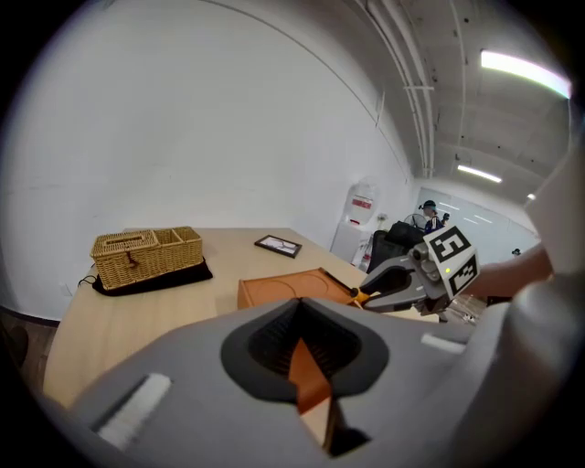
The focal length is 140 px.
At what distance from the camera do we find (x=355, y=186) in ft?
4.262

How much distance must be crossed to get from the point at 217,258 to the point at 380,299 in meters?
0.493

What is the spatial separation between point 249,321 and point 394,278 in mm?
257

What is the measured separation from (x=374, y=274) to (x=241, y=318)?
241 millimetres

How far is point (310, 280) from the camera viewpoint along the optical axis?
35.1 centimetres

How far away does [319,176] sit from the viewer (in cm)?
103.3

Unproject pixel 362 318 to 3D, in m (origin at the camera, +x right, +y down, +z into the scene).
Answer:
(0.036, 0.045, 0.062)

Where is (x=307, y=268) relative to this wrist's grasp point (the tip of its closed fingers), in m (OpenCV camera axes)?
(0.045, 0.088, 0.429)

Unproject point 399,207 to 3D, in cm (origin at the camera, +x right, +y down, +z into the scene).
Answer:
(247.0, -60.8, 274.4)

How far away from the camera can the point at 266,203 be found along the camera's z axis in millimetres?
854

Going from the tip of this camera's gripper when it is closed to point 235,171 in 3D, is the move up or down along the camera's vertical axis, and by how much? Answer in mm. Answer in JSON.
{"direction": "up", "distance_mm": 384}

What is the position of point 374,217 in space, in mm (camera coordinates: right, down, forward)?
(1276, -254, 2018)

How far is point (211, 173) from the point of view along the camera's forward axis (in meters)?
0.601

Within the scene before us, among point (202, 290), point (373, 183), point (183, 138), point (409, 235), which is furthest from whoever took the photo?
point (373, 183)

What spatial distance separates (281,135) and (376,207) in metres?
1.090

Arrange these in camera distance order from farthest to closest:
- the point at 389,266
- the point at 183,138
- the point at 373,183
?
the point at 373,183, the point at 183,138, the point at 389,266

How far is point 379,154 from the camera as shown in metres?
1.471

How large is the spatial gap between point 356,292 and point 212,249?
1.686 ft

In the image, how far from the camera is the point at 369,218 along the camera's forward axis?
1.275m

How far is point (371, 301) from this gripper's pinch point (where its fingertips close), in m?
0.149

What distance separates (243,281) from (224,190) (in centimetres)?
57.8

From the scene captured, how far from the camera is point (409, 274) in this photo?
0.595 feet

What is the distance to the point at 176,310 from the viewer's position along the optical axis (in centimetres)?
22.2

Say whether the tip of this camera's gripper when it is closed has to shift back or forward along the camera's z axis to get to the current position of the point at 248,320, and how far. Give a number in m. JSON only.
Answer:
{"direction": "back", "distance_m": 0.045}

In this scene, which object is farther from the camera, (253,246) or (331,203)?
(331,203)

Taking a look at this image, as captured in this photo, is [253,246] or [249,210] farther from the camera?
[249,210]

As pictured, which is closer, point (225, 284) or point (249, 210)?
point (225, 284)
